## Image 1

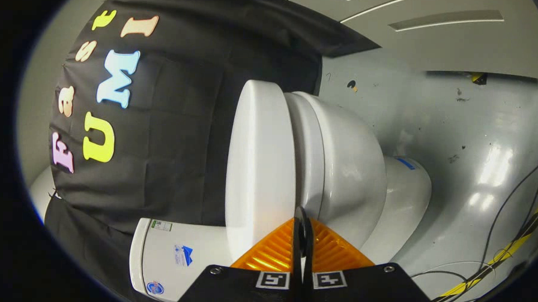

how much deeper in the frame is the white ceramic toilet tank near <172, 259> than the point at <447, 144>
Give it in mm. 51 mm
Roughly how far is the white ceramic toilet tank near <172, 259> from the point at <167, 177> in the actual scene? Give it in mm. 744 mm
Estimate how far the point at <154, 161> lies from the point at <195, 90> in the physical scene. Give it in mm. 506 mm
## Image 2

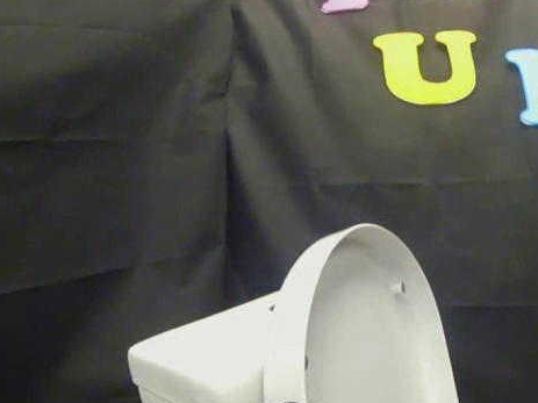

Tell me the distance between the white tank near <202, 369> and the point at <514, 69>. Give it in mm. 1236 mm
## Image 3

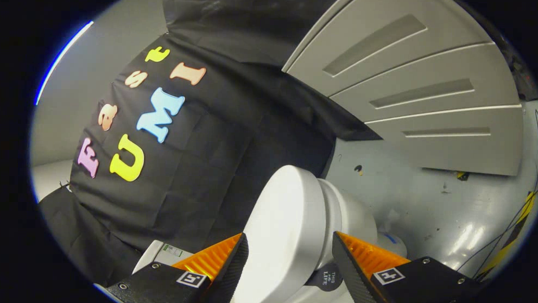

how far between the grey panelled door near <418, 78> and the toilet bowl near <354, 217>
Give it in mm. 260 mm
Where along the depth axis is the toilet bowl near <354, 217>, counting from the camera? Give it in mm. 222 mm
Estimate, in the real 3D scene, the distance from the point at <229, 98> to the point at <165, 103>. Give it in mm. 492 mm
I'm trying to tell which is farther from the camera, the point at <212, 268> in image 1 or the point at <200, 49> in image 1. the point at <200, 49> in image 1
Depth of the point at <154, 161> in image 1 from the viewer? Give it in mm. 984 mm
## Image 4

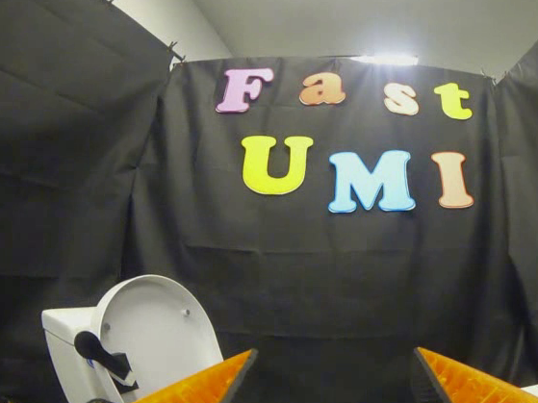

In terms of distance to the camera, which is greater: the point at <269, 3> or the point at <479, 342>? the point at <269, 3>
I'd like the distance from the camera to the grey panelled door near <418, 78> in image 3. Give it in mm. 165 mm
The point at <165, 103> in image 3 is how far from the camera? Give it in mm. 1092 mm
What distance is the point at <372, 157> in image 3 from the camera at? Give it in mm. 678 mm
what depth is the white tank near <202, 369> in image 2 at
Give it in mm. 218 mm
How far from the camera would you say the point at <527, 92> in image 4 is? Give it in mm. 1026 mm
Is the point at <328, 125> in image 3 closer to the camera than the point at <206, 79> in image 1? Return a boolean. false
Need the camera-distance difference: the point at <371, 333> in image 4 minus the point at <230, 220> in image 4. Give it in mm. -264 mm
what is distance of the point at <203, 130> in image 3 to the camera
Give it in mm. 1089 mm
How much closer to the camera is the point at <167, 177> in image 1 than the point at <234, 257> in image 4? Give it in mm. 246 mm
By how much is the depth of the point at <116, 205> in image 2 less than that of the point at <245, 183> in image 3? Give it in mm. 159 mm
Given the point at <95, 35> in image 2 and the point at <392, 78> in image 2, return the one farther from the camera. the point at <392, 78> in image 2
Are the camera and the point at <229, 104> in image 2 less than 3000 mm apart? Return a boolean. true
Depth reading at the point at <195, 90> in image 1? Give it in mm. 953 mm
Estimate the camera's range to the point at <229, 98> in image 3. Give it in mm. 1138 mm
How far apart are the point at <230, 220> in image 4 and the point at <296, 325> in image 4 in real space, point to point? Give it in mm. 556 mm
